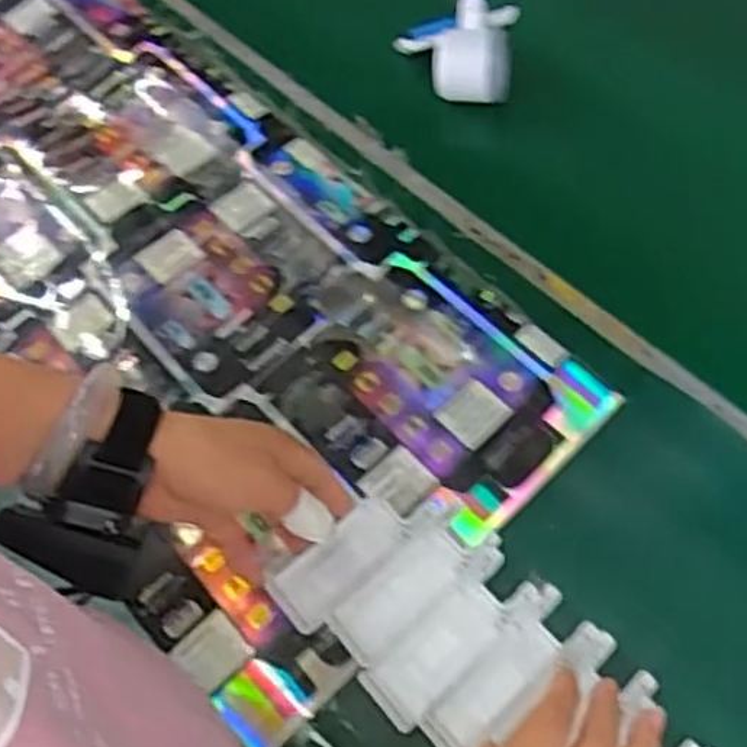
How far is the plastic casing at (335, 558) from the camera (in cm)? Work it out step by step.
Edge pixels: (283, 614), (398, 515)
Real size ~ 9.2 cm
Size in pixels = sqrt((398 - 283)**2 + (614 - 515)**2) = 152 px
Focal length ~ 880 px
Depth = focal length * real size / size in pixels = 880 * 9.2 / 152 = 53.3 cm
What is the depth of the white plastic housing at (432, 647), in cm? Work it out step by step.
Edge pixels: (380, 708), (497, 599)
Real size ~ 9.2 cm
Size in pixels = sqrt((497 - 380)**2 + (708 - 599)**2) = 160 px
Depth = focal length * real size / size in pixels = 880 * 9.2 / 160 = 50.6 cm
